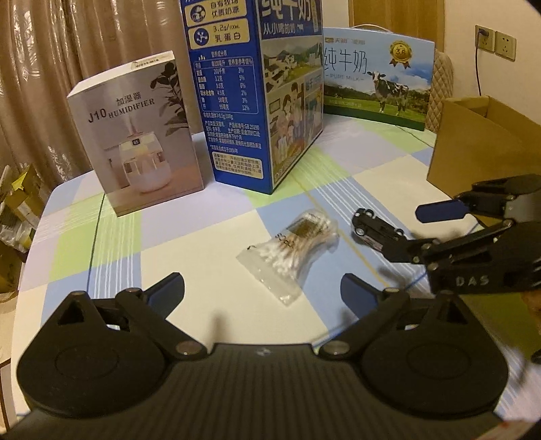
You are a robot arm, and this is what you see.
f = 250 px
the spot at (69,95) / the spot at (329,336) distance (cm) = 35.4
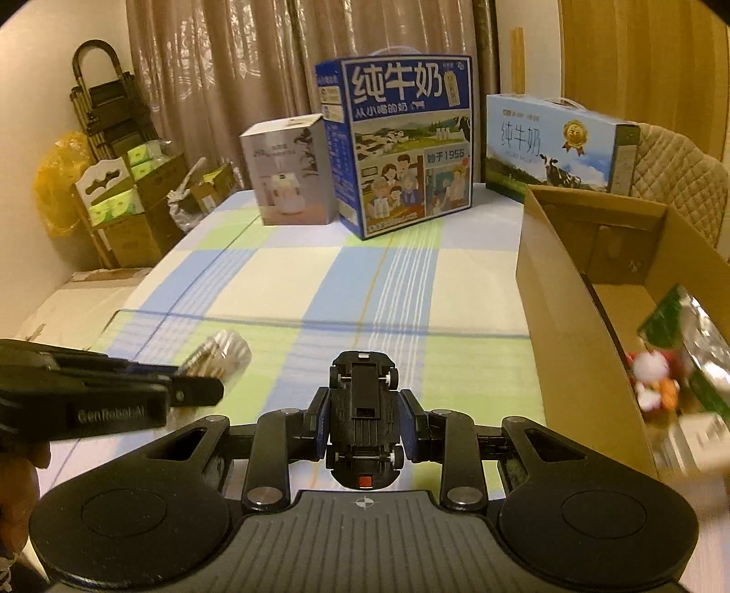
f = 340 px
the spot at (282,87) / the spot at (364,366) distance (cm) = 165.5
